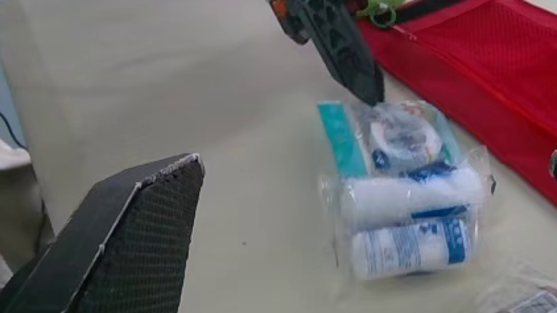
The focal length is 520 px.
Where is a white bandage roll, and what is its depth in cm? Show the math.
Location: (372, 202)
Opposite edges: (341, 206), (484, 189)
Size in the image = √((484 − 341)² + (206 − 189)²) = 144 px
True size ≈ 9.1 cm
Depth = focal length × true size ÷ size in the image = 520 × 9.1 ÷ 144 = 32.9 cm
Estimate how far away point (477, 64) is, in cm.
42.9
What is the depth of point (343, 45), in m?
0.348
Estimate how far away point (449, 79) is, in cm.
41.4
